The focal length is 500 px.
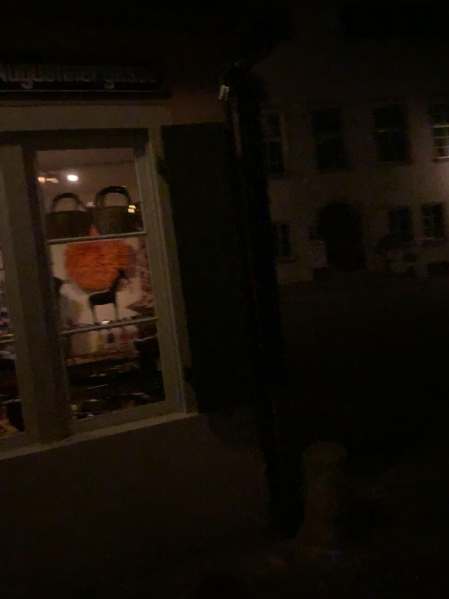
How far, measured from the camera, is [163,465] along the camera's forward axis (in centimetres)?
265

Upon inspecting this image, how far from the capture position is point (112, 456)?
2562mm

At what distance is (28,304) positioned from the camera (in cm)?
250

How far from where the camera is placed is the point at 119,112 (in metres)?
2.58

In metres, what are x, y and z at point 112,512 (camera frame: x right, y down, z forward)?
(-0.57, 1.13, 2.56)

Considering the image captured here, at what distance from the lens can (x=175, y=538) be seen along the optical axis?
8.82 ft

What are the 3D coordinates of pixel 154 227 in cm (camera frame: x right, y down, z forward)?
(-37, -35, 267)

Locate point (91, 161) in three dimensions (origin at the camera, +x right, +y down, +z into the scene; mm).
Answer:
(-1042, -1036, 3934)

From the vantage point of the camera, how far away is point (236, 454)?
109 inches

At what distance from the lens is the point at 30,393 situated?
2498 mm

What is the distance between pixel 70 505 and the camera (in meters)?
2.49

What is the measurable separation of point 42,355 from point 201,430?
0.92m

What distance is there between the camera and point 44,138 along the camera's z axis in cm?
249

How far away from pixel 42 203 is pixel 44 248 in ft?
0.73
